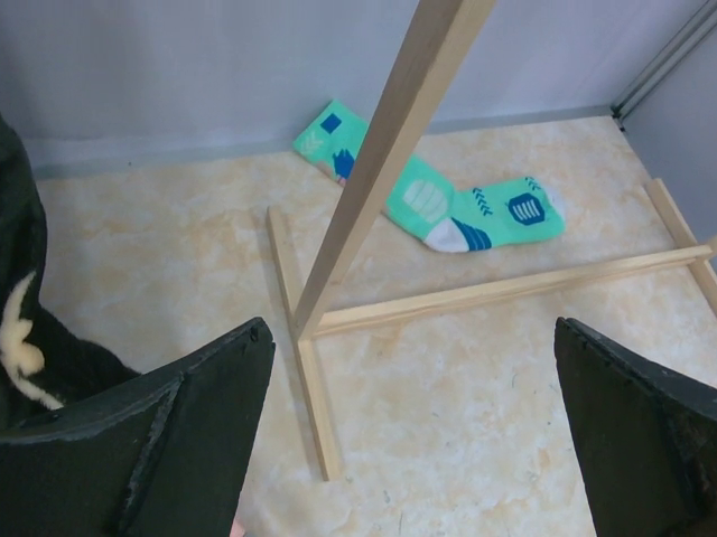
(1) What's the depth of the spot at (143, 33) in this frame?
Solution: 447 mm
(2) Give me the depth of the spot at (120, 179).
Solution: 520 mm
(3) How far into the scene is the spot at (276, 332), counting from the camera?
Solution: 482 mm
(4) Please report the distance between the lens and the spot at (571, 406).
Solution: 128 mm
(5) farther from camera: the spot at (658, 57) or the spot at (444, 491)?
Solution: the spot at (658, 57)
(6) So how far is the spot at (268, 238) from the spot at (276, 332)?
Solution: 106 mm
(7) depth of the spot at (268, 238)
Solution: 527 mm
